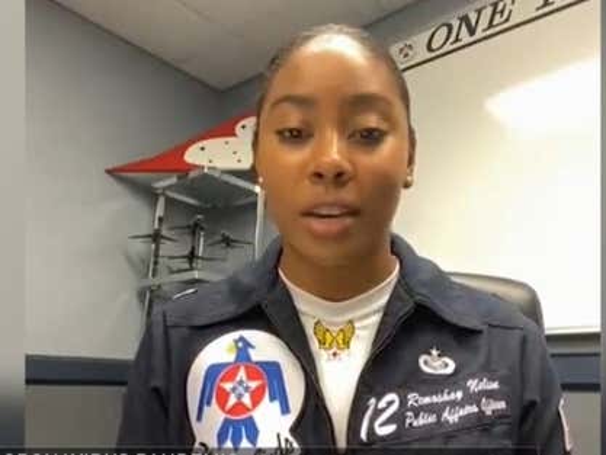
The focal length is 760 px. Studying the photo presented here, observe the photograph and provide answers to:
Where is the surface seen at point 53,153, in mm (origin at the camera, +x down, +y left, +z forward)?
(-237, 798, 2455)

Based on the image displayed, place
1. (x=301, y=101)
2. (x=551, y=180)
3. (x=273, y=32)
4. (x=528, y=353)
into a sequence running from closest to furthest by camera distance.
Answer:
(x=301, y=101) < (x=528, y=353) < (x=551, y=180) < (x=273, y=32)

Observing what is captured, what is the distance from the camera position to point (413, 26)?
91.1 inches

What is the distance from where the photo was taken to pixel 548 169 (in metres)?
1.82

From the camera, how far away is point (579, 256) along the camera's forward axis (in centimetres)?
174

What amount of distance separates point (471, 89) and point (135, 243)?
4.34ft

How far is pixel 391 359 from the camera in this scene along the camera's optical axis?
75 centimetres

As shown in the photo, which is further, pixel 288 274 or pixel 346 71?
pixel 288 274

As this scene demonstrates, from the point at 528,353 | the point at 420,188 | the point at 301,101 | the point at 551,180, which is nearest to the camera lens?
the point at 301,101

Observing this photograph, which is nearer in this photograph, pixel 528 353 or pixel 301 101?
pixel 301 101

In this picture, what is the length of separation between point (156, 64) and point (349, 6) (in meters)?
0.83

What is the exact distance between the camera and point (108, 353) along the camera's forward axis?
2.59 metres

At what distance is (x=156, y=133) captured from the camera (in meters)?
2.84

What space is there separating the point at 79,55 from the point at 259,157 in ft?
6.78

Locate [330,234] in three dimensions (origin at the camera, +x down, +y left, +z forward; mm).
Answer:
(6, -24, 651)

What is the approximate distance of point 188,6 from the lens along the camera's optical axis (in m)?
2.45

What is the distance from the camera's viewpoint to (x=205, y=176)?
8.23 feet

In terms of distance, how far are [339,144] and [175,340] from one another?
284 millimetres

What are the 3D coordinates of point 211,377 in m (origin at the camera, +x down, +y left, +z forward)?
(0.15, 0.09, 0.75)

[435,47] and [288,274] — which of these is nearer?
[288,274]

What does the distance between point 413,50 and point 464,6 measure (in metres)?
0.20

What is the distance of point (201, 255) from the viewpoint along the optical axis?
277 cm

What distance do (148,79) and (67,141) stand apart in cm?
45
